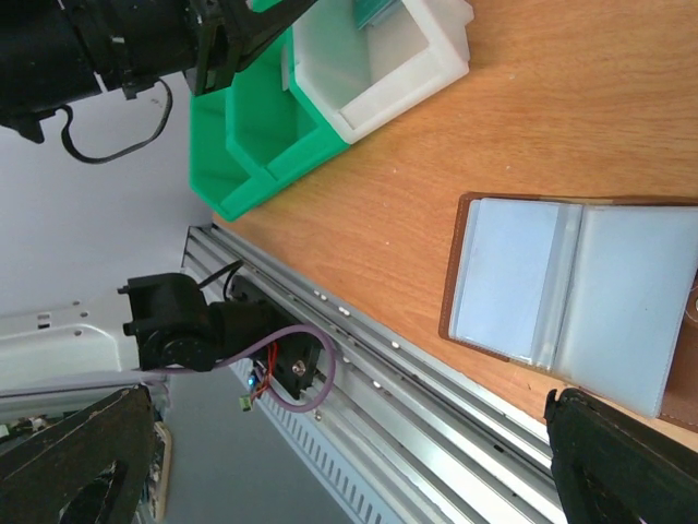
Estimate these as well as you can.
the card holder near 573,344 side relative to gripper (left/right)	right
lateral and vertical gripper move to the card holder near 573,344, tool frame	right by 12.1 cm, then down by 7.0 cm
